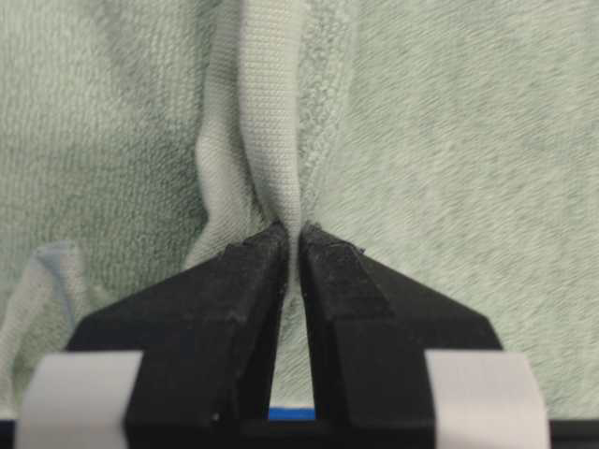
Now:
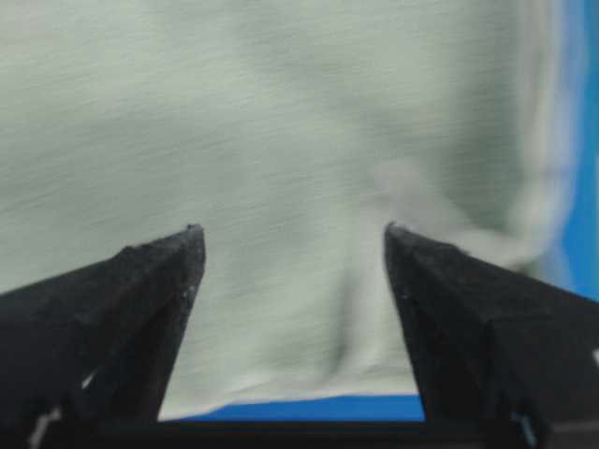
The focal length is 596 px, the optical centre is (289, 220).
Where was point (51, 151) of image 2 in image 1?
out of view
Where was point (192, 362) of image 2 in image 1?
out of view
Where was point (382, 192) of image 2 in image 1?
out of view
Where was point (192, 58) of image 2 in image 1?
out of view
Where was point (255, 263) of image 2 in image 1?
out of view
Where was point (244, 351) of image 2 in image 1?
out of view
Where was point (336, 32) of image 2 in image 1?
out of view
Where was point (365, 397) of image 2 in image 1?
out of view
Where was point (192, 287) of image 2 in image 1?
on the gripper
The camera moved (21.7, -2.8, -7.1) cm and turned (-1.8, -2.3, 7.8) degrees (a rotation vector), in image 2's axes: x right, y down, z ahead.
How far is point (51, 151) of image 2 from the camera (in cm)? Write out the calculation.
In image 1: out of view, so can't triangulate
Depth: about 25.0 cm
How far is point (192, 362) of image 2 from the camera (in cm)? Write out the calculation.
In image 1: out of view, so can't triangulate
Depth: about 27.4 cm
